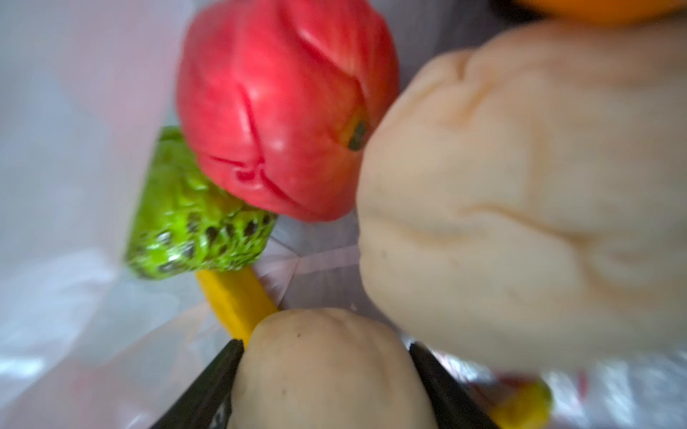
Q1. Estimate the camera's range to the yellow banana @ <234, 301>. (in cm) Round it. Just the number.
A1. 14

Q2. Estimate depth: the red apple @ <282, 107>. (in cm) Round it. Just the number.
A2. 5

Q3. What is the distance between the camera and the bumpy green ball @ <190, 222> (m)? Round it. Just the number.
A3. 0.09

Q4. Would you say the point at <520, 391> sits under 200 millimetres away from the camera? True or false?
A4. true

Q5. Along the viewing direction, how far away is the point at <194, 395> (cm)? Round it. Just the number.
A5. 7

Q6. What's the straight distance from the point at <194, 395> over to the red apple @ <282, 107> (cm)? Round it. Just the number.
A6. 8

